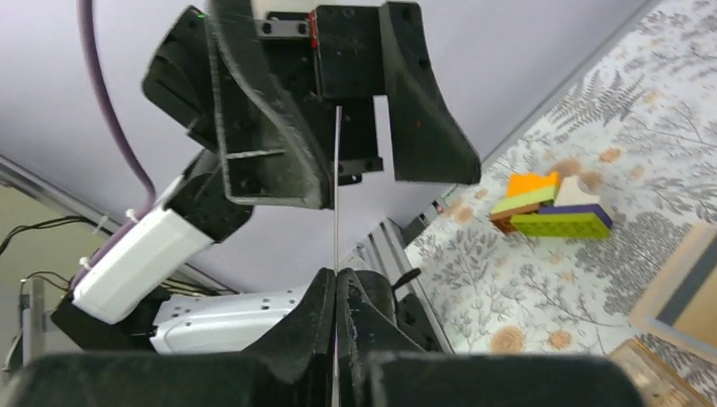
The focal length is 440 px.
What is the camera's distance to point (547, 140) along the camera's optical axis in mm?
592

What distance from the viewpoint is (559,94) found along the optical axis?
0.632 metres

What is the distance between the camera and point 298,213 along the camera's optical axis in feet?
2.489

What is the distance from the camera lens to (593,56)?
2.088ft

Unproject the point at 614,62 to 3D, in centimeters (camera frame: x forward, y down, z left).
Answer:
(58.7, -18.2, -33.1)

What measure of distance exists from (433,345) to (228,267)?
1.411 feet

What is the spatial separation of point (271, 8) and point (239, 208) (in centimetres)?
17.7

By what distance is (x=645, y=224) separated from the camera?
417 millimetres

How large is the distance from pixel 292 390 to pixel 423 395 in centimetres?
1.7

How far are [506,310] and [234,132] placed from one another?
0.372 metres

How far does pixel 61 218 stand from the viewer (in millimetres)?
659

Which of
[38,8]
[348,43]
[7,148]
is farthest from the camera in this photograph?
[7,148]

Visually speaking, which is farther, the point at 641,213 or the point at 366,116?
the point at 641,213

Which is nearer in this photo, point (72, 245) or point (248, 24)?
point (248, 24)

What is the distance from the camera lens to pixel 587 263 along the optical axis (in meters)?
0.437

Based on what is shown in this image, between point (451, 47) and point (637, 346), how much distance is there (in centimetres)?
50.7

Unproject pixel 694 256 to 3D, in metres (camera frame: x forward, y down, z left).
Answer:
(0.354, 0.043, -0.266)

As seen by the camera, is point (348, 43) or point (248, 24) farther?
point (348, 43)

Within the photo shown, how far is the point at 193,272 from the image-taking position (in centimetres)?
74.5

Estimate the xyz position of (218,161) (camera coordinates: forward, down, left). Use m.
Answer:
(0.347, -0.033, 0.112)

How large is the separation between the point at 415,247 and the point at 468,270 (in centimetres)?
13.0

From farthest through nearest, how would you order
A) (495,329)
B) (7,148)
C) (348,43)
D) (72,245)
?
(72,245)
(7,148)
(495,329)
(348,43)

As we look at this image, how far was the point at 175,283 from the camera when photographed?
2.416ft
